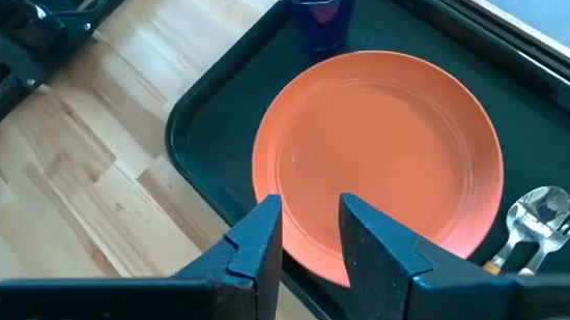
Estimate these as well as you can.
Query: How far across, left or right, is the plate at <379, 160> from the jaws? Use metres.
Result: Right by 0.098 m
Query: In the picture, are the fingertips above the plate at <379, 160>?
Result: No
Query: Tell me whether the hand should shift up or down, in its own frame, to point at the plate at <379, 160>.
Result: Down
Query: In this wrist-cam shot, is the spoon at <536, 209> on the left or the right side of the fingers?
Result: Right
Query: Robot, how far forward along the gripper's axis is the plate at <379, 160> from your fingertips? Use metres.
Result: 0.251 m
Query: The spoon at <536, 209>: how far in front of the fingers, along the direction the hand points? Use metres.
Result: 0.198 m
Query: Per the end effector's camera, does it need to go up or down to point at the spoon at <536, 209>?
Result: Down
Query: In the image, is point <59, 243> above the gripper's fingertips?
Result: No
